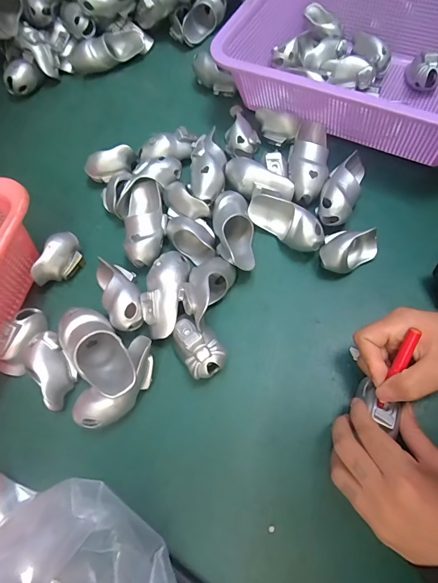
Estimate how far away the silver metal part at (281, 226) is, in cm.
34.0
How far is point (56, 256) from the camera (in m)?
0.327
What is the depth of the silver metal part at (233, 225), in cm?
33.8
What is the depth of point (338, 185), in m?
0.331
